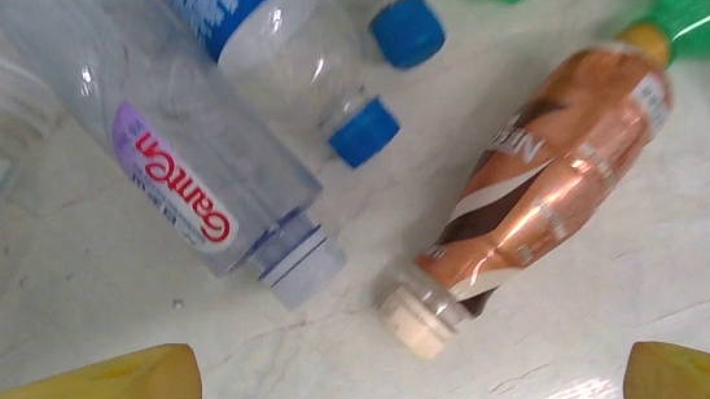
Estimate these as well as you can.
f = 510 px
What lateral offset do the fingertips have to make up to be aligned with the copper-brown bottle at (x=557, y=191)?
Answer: 0.062 meters right
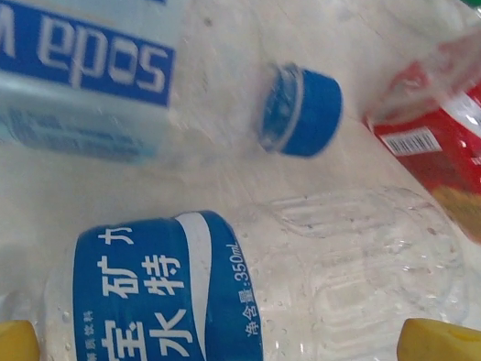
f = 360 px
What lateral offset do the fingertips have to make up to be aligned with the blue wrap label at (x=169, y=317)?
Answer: 0.011 meters left
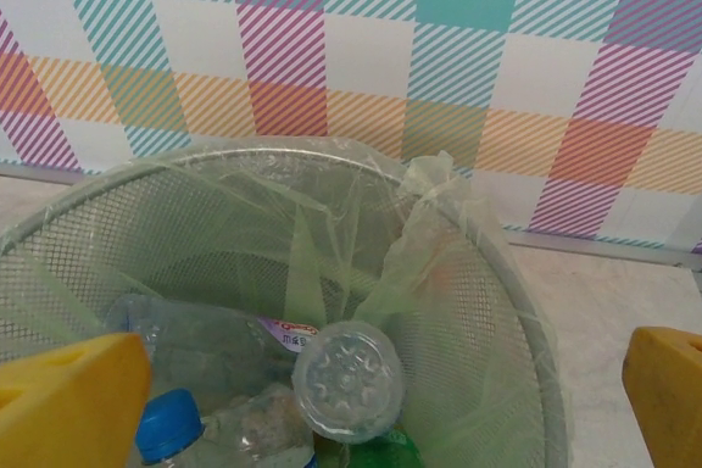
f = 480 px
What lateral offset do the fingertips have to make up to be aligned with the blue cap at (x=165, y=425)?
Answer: 0.106 meters left
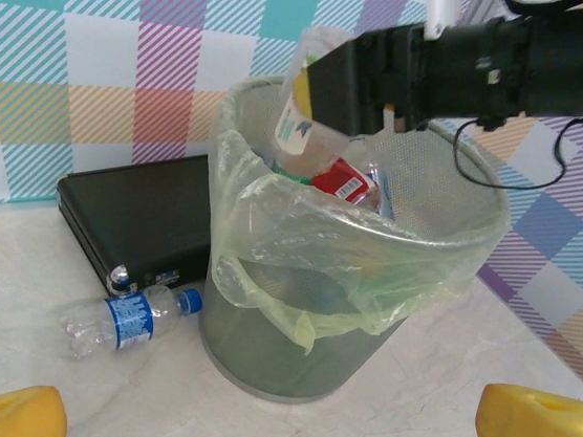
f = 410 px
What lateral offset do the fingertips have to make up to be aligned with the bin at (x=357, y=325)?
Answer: 0.071 meters right
